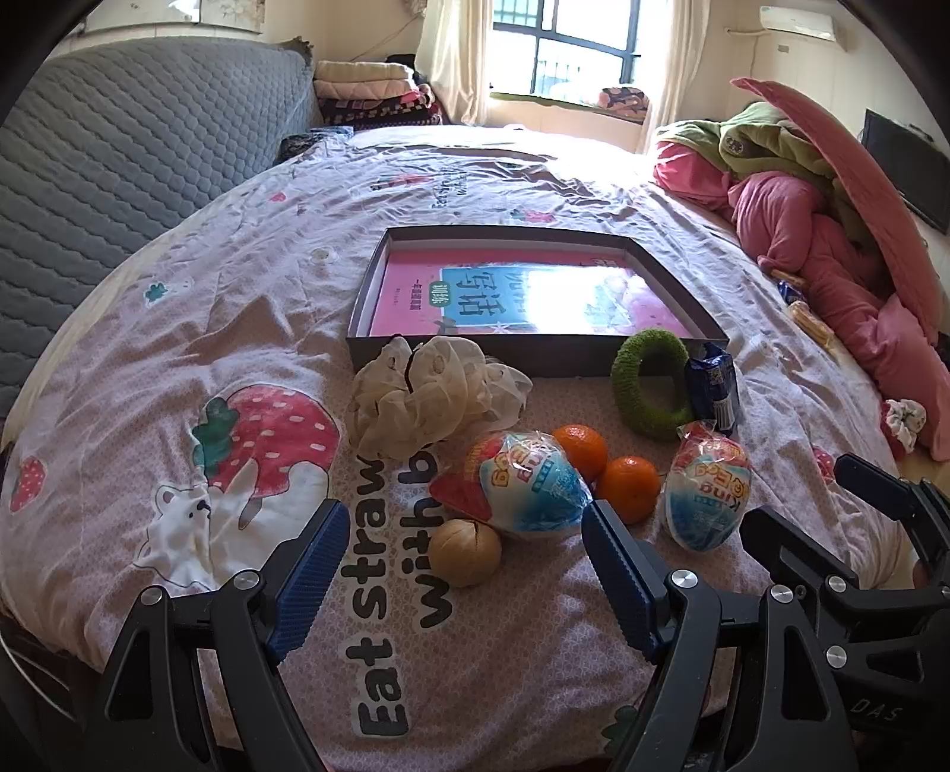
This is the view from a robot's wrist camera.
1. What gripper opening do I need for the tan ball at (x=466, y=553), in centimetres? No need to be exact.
I'd say 3 cm.
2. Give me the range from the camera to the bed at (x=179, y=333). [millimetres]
The camera is 273 mm from the bed at (x=179, y=333).
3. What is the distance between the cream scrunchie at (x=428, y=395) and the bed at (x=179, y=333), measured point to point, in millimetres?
Roughly 293 mm in a straight line.
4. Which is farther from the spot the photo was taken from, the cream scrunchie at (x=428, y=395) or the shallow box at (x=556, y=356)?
That's the shallow box.
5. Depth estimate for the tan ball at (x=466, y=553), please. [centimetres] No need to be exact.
The depth is 15 cm.
